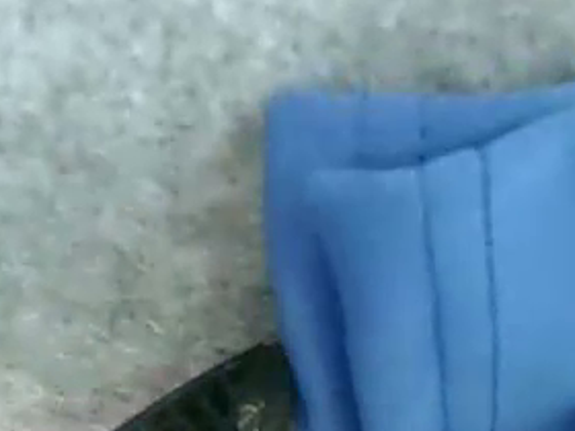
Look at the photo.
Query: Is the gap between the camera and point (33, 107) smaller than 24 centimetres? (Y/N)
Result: Y
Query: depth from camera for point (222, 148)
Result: 10.4 centimetres
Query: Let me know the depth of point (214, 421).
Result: 11.0 centimetres
